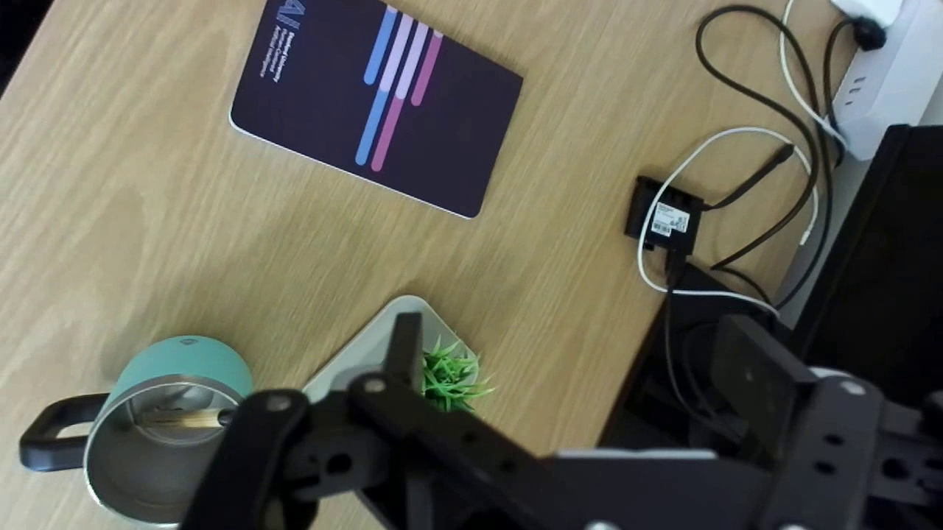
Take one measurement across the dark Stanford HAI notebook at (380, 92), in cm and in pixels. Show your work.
Actual size ~ 20.2 cm
Opposite edges: (253, 44), (502, 140)
Apparent size = sqrt((502 - 253)**2 + (140 - 44)**2) = 267 px
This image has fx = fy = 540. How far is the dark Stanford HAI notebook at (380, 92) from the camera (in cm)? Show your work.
Depth = focal length * actual size / apparent size = 540 * 20.2 / 267 = 40.9 cm
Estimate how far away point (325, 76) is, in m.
0.398
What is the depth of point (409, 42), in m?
0.416
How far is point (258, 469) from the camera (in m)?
0.089
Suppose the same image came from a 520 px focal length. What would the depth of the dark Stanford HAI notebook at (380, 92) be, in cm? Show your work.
Depth = focal length * actual size / apparent size = 520 * 20.2 / 267 = 39.3 cm
